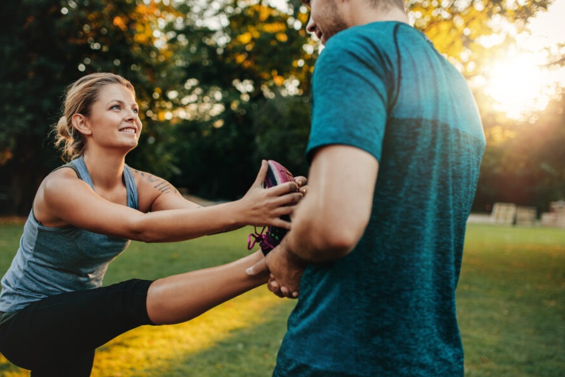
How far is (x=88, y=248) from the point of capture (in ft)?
8.53

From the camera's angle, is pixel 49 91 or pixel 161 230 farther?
pixel 49 91

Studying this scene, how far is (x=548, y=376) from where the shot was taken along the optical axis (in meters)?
5.15

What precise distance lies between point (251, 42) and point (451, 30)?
6.27 m

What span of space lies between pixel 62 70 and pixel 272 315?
18542 millimetres

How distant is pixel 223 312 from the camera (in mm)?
7531

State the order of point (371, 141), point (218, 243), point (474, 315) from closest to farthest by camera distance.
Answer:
point (371, 141)
point (474, 315)
point (218, 243)

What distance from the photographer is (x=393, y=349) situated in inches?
52.6

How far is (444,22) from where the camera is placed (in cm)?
941

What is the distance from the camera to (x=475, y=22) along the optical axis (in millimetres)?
8925

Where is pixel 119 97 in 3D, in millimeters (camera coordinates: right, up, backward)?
(-926, 518, -2777)

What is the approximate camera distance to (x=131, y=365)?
5125 millimetres

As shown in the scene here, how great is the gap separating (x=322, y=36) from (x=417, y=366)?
1.14 meters

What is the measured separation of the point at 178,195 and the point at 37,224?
79cm

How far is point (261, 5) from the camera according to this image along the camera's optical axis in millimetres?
13259

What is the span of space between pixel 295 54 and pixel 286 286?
11.6 metres

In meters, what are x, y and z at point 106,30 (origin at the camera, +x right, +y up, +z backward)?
(-7.42, 6.68, -20.61)

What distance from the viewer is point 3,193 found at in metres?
34.5

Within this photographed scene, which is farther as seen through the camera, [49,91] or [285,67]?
[49,91]

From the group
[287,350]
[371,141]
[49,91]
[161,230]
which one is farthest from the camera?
[49,91]

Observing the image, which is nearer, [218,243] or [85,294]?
[85,294]

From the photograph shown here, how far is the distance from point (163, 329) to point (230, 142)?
34.6 meters

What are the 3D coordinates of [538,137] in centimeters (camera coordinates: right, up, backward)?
(595, 120, -1122)
